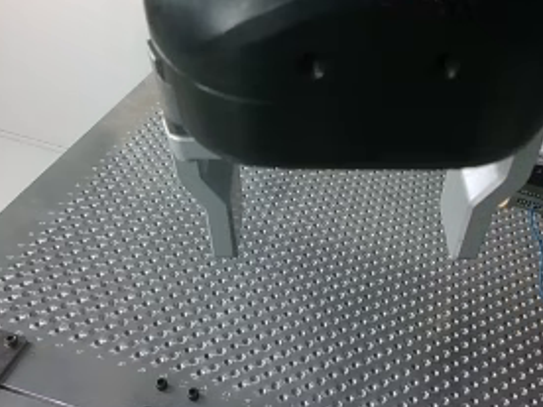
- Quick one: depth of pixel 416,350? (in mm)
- Roughly 615 millimetres.
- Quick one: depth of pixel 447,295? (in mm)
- Roughly 687 millimetres.
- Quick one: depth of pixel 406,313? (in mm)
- Roughly 657 millimetres.
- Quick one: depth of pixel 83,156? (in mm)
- Roughly 798 millimetres.
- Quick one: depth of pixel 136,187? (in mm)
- Roughly 762 millimetres.
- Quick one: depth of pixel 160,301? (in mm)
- Roughly 618 millimetres.
